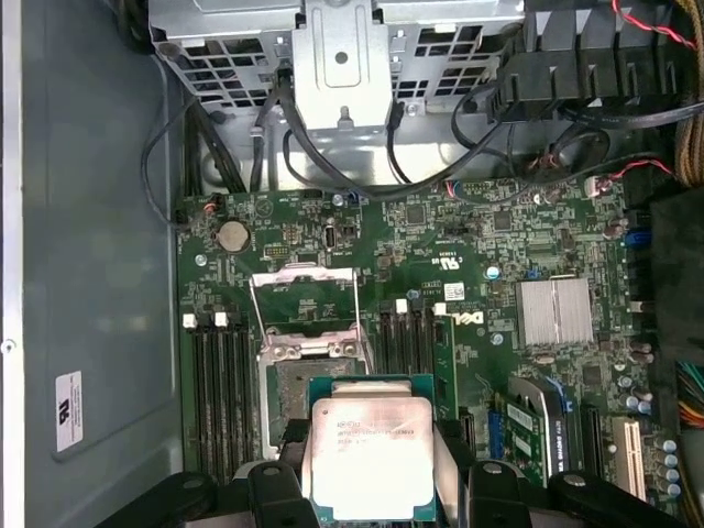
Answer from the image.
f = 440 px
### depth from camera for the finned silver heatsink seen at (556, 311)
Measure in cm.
~28.0 cm.

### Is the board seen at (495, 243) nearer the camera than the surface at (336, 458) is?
No.

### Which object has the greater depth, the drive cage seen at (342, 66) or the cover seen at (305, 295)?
The cover.

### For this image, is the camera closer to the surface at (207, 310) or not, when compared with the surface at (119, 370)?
No.

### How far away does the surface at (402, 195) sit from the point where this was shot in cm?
~28.7 cm.

